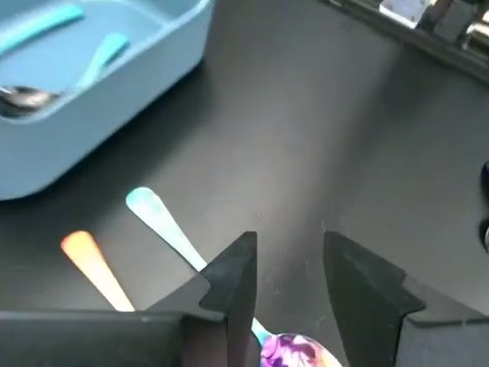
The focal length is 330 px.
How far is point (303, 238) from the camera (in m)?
0.253
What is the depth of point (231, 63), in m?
0.335
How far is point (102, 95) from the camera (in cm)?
21.0
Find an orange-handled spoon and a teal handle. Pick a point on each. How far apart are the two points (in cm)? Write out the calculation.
Orange-handled spoon: at (91, 264), depth: about 21.0 cm
Teal handle: at (159, 216), depth: about 24.0 cm
Difference across the image: about 4.5 cm
Depth difference = 24.0 - 21.0 = 3.0 cm
Distance = sqrt(difference across the image^2 + depth difference^2) = sqrt(4.5^2 + 3.0^2) = 5.4 cm
